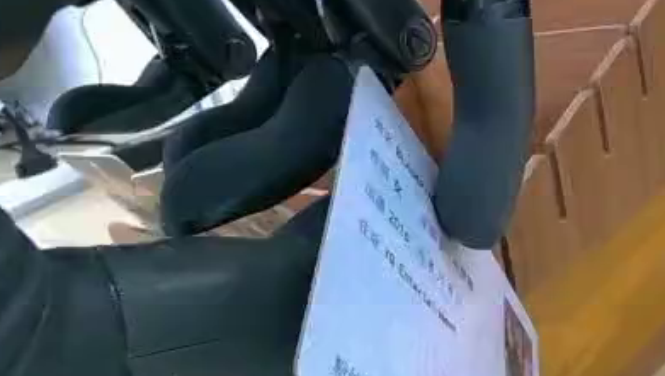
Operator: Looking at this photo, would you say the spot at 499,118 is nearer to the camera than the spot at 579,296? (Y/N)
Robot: Y.
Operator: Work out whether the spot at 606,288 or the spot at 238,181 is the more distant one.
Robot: That would be the spot at 606,288.
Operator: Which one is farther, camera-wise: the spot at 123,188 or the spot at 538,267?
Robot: The spot at 123,188, I'd say.
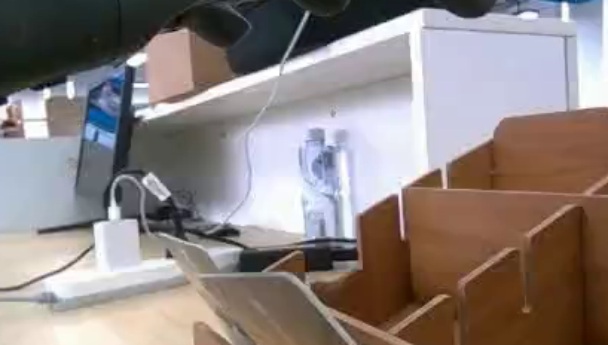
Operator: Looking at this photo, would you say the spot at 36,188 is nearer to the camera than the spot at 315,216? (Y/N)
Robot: N.
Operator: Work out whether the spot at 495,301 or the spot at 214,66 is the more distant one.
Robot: That would be the spot at 214,66.
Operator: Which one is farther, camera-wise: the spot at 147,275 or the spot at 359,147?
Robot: The spot at 359,147, I'd say.
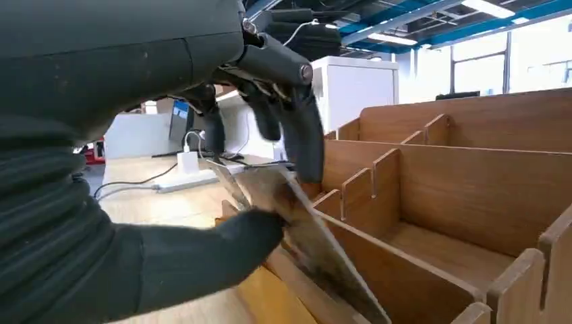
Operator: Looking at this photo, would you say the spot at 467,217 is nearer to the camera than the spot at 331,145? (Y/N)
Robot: Y.
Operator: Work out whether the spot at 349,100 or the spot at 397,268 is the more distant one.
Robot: That would be the spot at 349,100.
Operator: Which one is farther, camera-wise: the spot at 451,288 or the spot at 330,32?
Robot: The spot at 330,32, I'd say.
